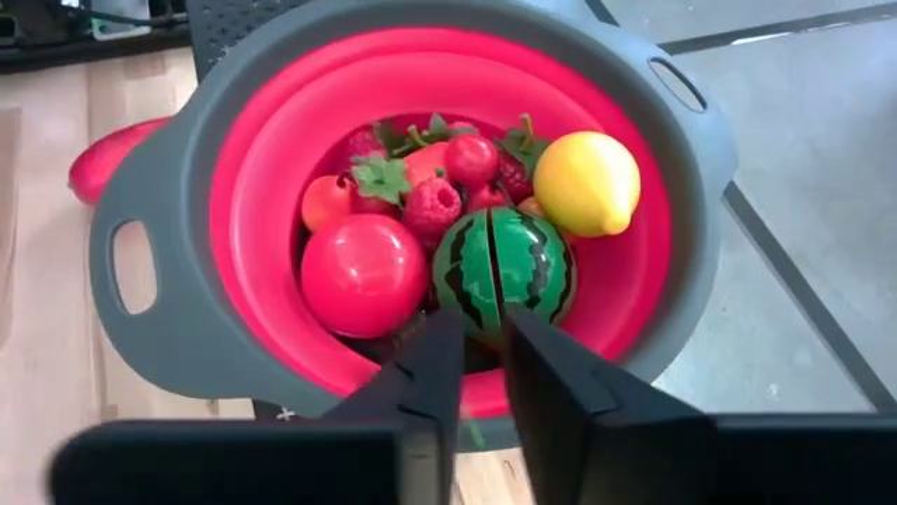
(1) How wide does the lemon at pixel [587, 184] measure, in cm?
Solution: Roughly 4.3 centimetres.
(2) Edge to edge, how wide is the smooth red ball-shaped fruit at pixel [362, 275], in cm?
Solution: Best guess: 5.2 centimetres.
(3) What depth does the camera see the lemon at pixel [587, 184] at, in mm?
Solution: The lemon at pixel [587, 184] sits about 182 millimetres away.
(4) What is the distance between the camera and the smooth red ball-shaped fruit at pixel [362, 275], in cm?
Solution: Its depth is about 18.1 centimetres.
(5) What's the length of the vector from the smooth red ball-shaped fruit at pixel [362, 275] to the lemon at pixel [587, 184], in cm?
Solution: 9.7 centimetres
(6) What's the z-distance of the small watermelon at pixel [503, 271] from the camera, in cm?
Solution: Looks like 16.9 centimetres.
